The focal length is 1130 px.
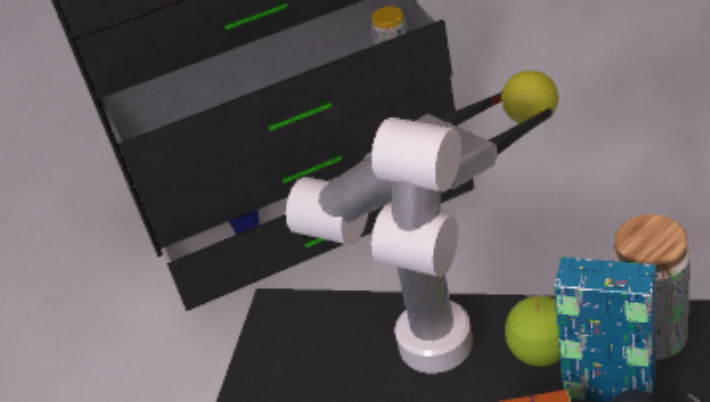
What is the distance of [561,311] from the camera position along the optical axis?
1.012m

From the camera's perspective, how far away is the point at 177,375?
2.450 meters

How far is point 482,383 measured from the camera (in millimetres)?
1130

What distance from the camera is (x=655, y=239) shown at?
40.90 inches

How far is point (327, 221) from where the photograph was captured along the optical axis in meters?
1.125

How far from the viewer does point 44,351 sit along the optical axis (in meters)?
2.575

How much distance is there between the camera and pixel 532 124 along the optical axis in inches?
49.14

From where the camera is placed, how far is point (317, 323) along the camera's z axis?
1.230 meters

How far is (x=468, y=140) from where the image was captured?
3.962 feet
